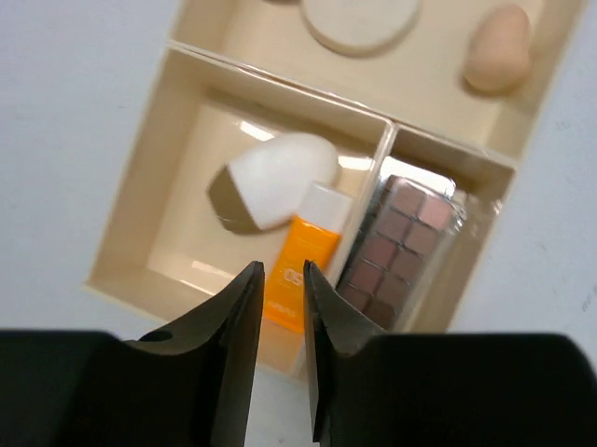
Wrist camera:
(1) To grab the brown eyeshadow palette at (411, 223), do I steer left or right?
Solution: right
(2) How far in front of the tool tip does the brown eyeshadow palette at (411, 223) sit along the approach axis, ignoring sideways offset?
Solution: approx. 3.3 inches
